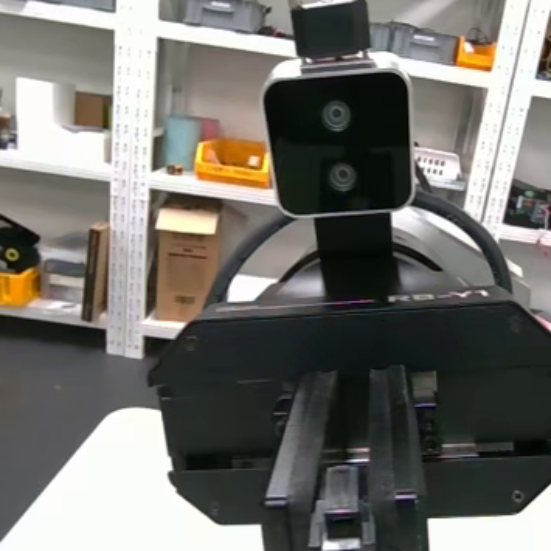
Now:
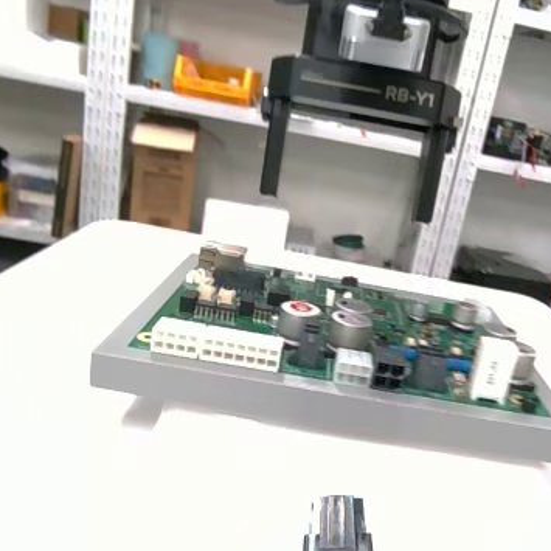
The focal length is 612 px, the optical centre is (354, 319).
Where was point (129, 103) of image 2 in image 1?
[153, 190]
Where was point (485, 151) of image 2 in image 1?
[506, 220]
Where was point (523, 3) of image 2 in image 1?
[540, 75]
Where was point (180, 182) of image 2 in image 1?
[204, 261]
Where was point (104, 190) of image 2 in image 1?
[131, 273]
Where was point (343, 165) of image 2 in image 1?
hidden
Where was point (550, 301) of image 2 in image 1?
out of view
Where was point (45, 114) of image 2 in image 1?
[74, 198]
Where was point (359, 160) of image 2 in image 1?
hidden
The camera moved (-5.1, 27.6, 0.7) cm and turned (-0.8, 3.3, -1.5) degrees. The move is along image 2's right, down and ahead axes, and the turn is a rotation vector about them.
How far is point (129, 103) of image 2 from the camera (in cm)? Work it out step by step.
Same point in image 1: (153, 190)
Lens distortion: small
Corrected for the turn = (153, 190) rotated by (0.8, -3.3, 1.5) degrees = (116, 172)
Shift in y = 172 − 103 = 69 px
Pixels from centre = 172 − 319 = -147 px
Depth = (focal length × move down − pixels from centre × move ahead) ÷ shift = (612 × 27.6 − (-147) × 0.7) ÷ 69 = (16891.2 − (-102.9)) ÷ 69 = 16994.1 ÷ 69 = 246.3 cm
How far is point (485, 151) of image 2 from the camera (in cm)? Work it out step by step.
Same point in image 1: (506, 220)
Lens distortion: small
Corrected for the turn = (506, 220) rotated by (0.8, -3.3, 1.5) degrees = (472, 216)
Shift in y = 216 − 151 = 65 px
Pixels from centre = 216 − 319 = -103 px
Depth = (focal length × move down − pixels from centre × move ahead) ÷ shift = (612 × 27.6 − (-103) × 0.7) ÷ 65 = (16891.2 − (-72.1)) ÷ 65 = 16963.3 ÷ 65 = 261.0 cm
